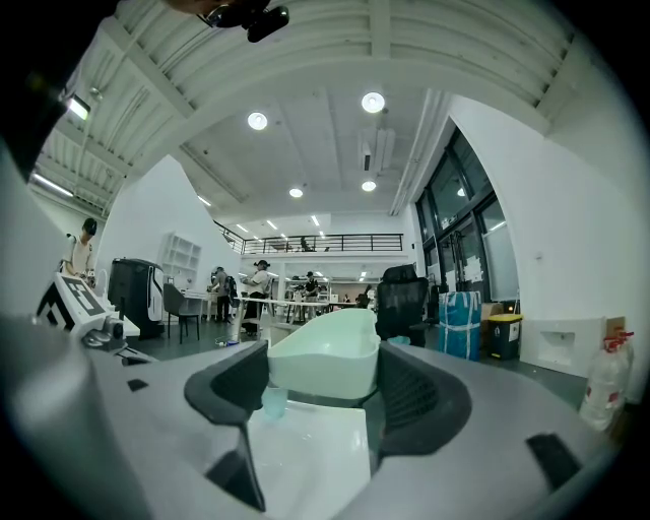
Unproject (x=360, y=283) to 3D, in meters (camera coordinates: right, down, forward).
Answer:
(1.511, 0.764, 6.637)

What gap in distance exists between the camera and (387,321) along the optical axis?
1.298 meters

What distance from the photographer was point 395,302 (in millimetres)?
1317

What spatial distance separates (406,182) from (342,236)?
9.891 feet

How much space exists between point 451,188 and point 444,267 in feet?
6.624

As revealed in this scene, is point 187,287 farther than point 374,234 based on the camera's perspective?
No

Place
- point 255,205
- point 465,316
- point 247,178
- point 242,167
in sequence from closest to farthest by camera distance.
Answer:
point 465,316, point 242,167, point 247,178, point 255,205

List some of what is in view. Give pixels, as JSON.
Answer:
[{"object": "dish", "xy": [328, 365]}]

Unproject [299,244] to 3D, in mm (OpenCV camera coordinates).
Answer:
(-1132, -948, 6402)

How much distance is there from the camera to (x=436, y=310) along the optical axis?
3.511 metres

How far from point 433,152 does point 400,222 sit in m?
3.136

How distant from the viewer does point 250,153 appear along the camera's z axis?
3.977 metres

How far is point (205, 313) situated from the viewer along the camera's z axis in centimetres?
323.3

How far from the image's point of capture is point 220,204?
6135 mm

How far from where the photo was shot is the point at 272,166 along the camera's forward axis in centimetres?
452.7

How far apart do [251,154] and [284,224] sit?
10.291 feet

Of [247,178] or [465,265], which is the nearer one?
[465,265]

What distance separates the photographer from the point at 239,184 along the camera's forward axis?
17.025 ft
